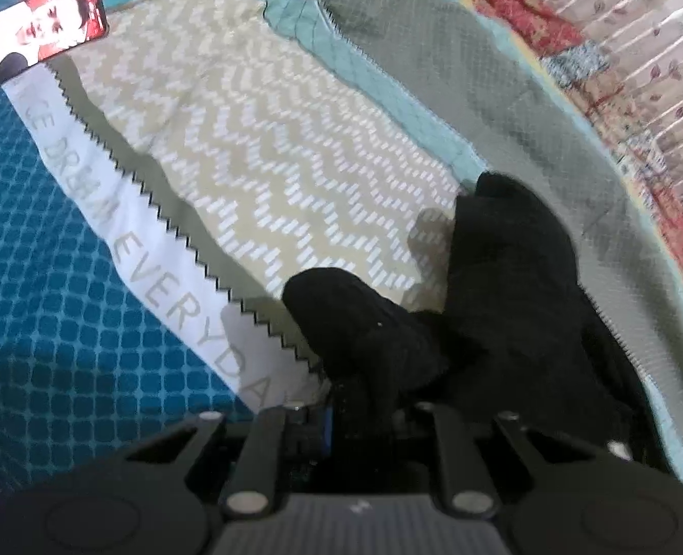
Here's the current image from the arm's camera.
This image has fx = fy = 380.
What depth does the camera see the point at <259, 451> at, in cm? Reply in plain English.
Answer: From the look of it, the point at <259, 451> is 7.6 cm from the camera.
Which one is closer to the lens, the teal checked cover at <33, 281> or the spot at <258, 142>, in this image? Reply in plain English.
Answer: Looking at the teal checked cover at <33, 281> and the spot at <258, 142>, what sits nearer the lens is the teal checked cover.
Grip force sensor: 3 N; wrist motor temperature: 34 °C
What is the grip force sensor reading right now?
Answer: 3 N
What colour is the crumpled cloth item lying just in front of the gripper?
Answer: The crumpled cloth item is black.
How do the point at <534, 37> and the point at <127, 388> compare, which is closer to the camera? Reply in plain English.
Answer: Between the point at <534, 37> and the point at <127, 388>, the lens is nearest to the point at <127, 388>.
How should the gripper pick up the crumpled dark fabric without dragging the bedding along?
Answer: Pinch a raised fold and lift straight up.
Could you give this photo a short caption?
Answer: Gripper reaching for black cloth on patterned bedding
